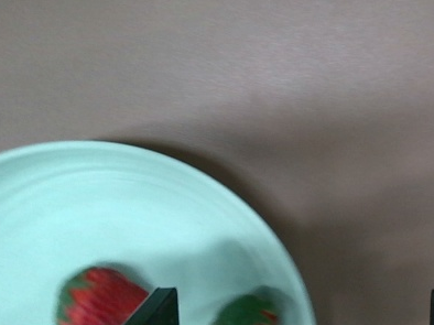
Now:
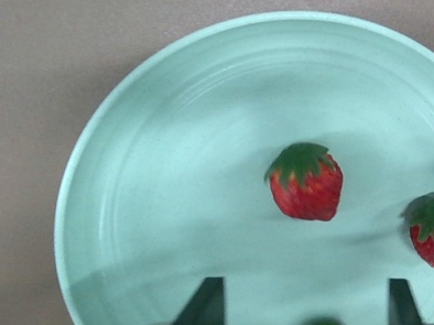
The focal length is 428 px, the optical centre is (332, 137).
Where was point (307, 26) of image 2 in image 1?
[85, 149]
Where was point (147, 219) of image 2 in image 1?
out of view
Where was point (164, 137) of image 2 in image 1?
out of view
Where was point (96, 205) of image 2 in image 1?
out of view
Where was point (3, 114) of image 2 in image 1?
out of view
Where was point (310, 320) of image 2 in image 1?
out of view
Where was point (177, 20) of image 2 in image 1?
out of view
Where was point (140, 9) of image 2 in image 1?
out of view
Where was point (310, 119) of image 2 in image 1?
[113, 229]
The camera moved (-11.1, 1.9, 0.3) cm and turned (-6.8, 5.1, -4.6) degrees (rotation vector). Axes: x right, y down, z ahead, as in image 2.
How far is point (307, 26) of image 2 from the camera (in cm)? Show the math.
Same point in image 1: (85, 149)
Lens distortion: small
Without the rotation = (85, 149) rotated by (6.8, -5.1, 4.6) degrees = (31, 75)
Parallax in x = 31 - 307 = -276 px
Pixels from centre = 31 - 332 = -301 px
Depth = (focal length * move right - pixels from centre * move ahead) / parallax = (428 * (-11.1) - (-301) * 0.3) / (-276) = (-4750.8 - (-90.3)) / (-276) = -4660.5 / (-276) = 16.9 cm
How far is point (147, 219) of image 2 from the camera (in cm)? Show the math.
Same point in image 1: out of view, so can't triangulate
Estimated depth ≈ 18.4 cm
